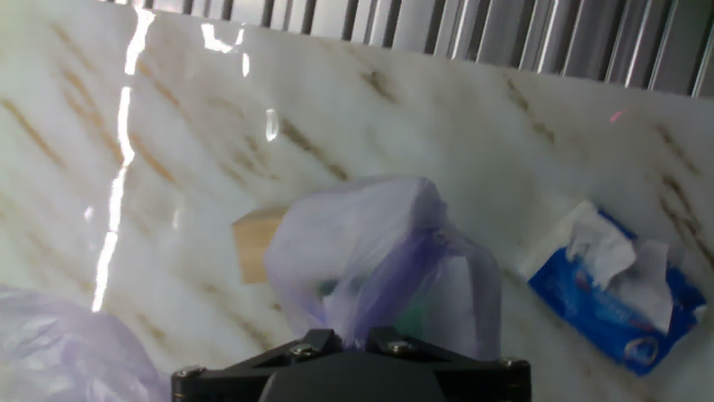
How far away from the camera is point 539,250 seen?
483mm

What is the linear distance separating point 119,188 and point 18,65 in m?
0.16

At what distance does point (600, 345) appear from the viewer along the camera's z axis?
454 millimetres

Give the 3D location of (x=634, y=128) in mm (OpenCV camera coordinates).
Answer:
(250, -61, 462)

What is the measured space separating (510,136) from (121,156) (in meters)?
0.39

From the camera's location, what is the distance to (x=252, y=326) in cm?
53.5

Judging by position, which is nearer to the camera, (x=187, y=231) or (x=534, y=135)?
(x=534, y=135)

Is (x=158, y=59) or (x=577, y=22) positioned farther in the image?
(x=158, y=59)

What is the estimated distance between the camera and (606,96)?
46.1 centimetres

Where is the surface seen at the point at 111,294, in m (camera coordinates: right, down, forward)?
(-0.269, 0.106, 0.548)

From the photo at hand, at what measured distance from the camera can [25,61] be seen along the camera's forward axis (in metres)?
0.52

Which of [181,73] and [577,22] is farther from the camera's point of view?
[181,73]

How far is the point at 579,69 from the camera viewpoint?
0.46m

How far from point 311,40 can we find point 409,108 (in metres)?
0.12

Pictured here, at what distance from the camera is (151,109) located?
51.3 centimetres

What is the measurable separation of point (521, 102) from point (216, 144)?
0.30 m

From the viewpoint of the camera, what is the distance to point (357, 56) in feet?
1.58

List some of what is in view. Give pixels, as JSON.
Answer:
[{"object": "bag", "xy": [379, 262]}]
